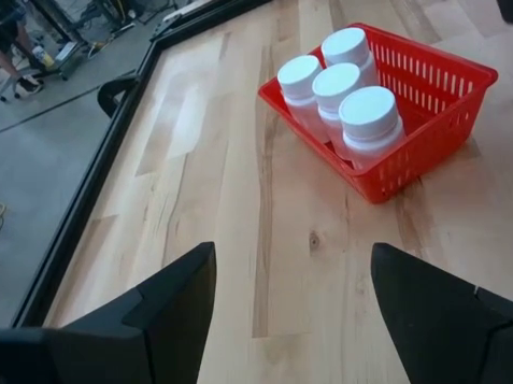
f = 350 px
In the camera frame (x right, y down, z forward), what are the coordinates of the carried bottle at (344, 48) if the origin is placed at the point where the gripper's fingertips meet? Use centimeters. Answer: (5.3, -13.3, 15.9)
